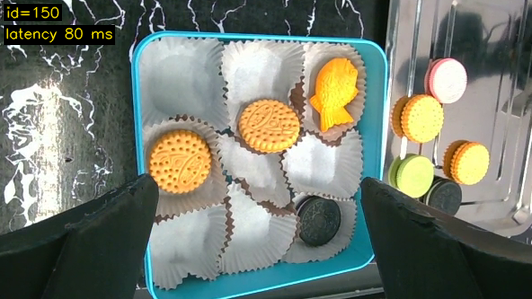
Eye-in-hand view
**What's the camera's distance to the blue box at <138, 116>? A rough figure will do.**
21 centimeters

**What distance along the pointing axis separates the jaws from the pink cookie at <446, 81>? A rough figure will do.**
19 centimeters

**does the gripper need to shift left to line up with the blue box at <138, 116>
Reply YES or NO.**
YES

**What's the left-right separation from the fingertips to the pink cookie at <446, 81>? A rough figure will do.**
right 19 centimeters

